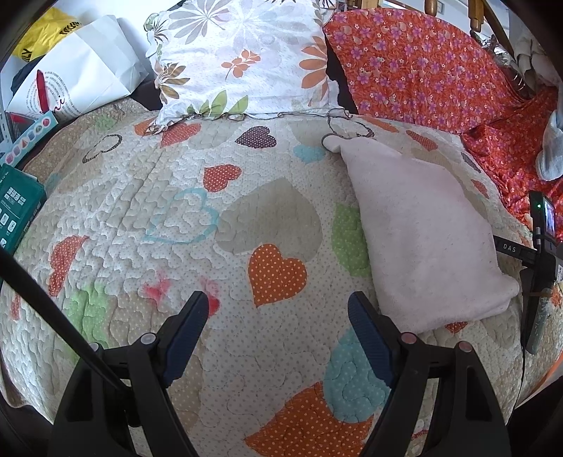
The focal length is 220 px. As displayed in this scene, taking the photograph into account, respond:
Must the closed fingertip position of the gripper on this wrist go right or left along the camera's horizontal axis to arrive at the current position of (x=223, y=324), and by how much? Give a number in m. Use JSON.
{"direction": "left", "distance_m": 0.043}

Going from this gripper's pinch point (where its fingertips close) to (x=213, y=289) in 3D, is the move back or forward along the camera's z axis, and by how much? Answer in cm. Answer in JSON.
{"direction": "forward", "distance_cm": 4.7}

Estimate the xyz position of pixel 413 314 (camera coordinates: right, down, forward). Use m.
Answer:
(0.098, 0.057, 0.128)

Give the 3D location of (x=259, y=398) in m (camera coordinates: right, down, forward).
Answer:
(-0.014, 0.116, 0.122)

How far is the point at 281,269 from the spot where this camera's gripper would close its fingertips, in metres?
0.06

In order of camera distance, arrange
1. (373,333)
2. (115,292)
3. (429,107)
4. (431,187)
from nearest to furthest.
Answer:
1. (373,333)
2. (115,292)
3. (431,187)
4. (429,107)

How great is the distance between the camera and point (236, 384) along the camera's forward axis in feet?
0.42

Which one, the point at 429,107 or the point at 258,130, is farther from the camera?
the point at 429,107

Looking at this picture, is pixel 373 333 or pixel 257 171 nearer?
pixel 373 333

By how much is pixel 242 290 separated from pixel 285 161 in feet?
0.68

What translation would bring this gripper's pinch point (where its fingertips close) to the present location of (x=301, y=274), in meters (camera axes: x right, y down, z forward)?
(0.020, -0.001, 0.059)

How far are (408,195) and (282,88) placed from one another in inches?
13.44

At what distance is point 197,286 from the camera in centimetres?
17.7

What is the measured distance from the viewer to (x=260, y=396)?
12.4cm

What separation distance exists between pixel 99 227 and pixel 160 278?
13.0 cm

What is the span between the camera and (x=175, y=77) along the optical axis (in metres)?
0.34

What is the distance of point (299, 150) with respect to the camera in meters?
0.33

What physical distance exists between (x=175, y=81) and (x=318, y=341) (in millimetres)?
532

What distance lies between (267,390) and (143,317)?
11.7cm

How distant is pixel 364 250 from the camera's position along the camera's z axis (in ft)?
0.68

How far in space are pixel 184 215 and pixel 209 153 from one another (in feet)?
0.46

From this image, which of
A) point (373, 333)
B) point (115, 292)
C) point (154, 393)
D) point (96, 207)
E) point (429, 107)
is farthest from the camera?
point (429, 107)

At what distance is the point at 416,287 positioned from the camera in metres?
0.14

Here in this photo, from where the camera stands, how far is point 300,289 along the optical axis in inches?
7.10

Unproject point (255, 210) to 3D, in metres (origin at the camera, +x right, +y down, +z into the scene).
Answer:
(-0.027, -0.028, 0.244)

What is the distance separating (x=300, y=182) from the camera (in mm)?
275
